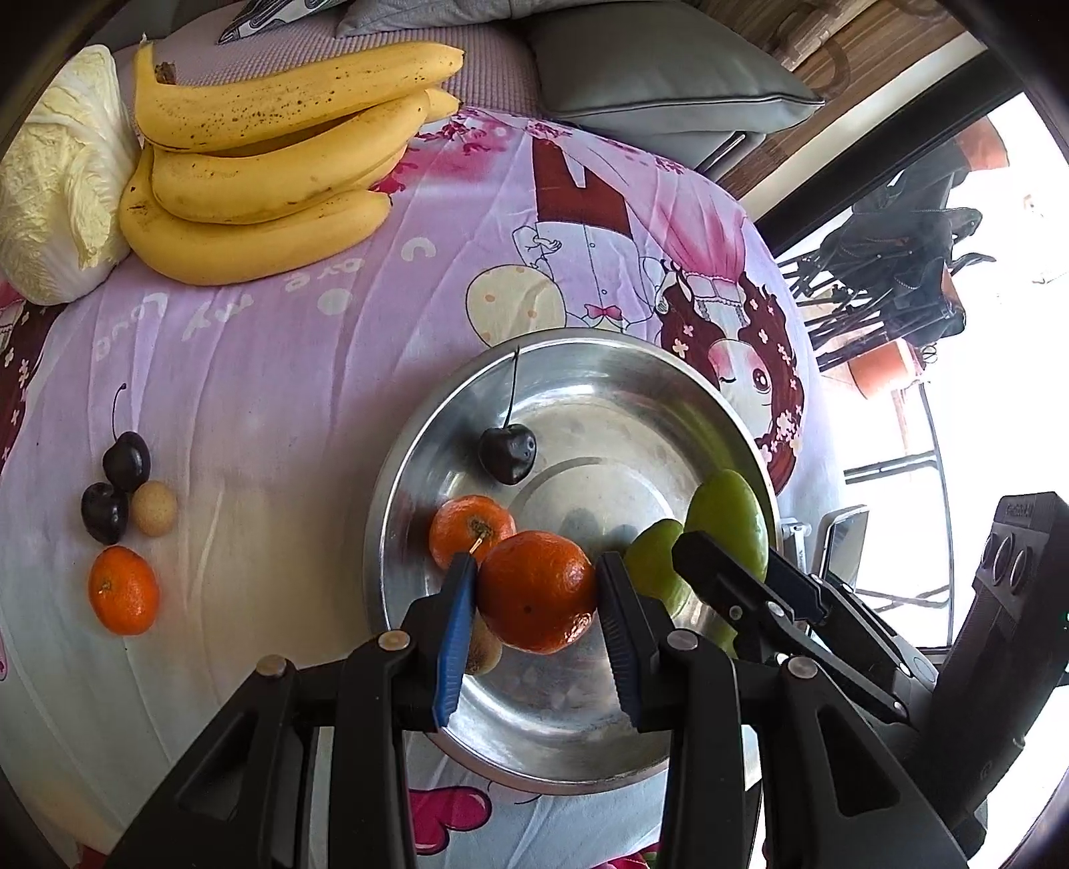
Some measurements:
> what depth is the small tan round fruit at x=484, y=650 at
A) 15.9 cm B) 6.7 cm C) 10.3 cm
A) 15.9 cm
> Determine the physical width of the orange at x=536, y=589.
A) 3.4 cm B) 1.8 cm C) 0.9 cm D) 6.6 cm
A) 3.4 cm
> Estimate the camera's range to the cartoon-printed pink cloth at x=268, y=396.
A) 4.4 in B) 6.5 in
B) 6.5 in
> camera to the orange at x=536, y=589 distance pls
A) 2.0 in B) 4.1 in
B) 4.1 in
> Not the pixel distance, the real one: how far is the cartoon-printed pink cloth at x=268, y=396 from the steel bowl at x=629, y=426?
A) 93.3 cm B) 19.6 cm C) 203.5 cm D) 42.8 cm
B) 19.6 cm
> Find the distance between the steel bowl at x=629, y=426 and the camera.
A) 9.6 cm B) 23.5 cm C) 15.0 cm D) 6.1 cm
B) 23.5 cm
